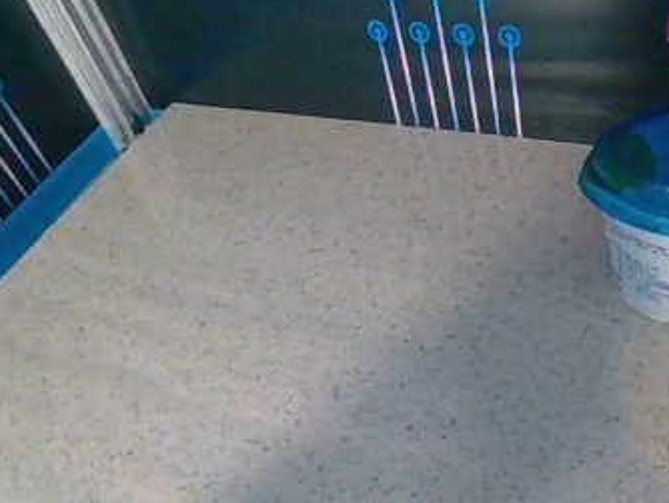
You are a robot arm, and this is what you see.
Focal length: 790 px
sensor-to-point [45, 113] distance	80.5 centimeters
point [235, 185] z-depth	69.6 centimeters
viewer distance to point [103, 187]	75.3 centimeters
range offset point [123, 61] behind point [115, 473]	32.9 centimeters
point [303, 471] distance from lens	45.8 centimeters
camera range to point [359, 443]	46.2 centimeters
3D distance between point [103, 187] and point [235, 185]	14.0 centimeters
